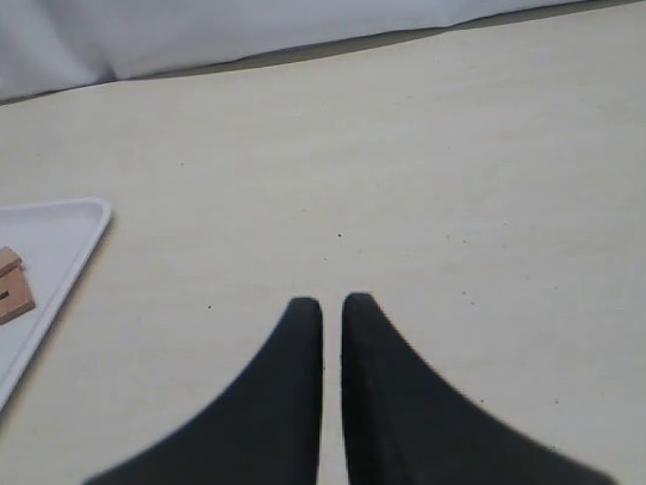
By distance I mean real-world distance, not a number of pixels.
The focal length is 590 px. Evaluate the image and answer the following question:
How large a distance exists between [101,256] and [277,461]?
0.411 metres

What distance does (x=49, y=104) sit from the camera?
0.691m

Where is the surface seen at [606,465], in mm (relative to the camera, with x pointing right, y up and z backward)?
(123, -97, -269)

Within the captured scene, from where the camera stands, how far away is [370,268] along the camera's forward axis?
1.258 feet

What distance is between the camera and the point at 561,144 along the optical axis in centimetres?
44.8

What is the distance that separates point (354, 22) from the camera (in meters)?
0.624

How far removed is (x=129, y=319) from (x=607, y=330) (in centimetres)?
28.2

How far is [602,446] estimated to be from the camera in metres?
0.276

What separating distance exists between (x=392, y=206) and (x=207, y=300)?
5.81 inches

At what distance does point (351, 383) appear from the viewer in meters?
0.099

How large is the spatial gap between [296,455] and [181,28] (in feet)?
2.151

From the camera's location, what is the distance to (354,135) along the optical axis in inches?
20.18

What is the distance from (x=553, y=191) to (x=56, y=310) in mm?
346

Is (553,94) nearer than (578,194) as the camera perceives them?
No

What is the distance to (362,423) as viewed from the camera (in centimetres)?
8.4

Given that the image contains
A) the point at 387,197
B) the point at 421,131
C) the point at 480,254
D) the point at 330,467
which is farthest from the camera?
the point at 421,131

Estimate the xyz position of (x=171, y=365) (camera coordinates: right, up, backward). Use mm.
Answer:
(-89, -72, -351)

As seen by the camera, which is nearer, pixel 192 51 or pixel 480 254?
pixel 480 254

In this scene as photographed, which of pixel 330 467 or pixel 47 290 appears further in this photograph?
pixel 47 290

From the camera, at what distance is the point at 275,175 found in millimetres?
486

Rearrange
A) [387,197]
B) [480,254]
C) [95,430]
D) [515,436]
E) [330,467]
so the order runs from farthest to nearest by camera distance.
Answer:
1. [387,197]
2. [480,254]
3. [95,430]
4. [330,467]
5. [515,436]

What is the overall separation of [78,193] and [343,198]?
24.6 centimetres

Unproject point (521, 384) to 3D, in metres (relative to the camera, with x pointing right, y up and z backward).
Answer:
(0.099, -0.071, -0.305)
